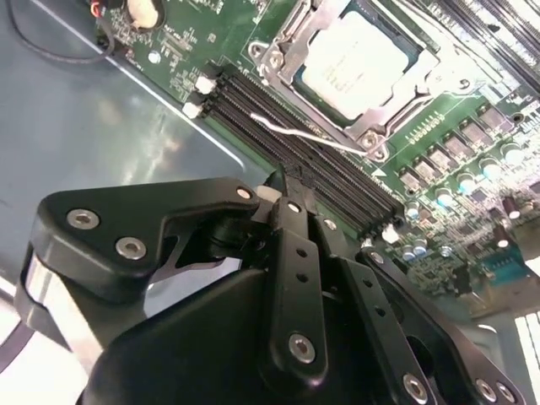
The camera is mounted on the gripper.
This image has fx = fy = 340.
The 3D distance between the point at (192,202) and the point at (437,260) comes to 20 cm.
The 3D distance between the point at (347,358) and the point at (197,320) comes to 3 cm.
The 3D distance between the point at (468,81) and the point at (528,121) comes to 4 cm.
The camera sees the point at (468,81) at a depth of 16 cm.
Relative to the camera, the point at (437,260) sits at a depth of 23 cm.
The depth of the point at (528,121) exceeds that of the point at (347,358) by 9 cm.
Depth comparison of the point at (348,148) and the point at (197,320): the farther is the point at (348,148).
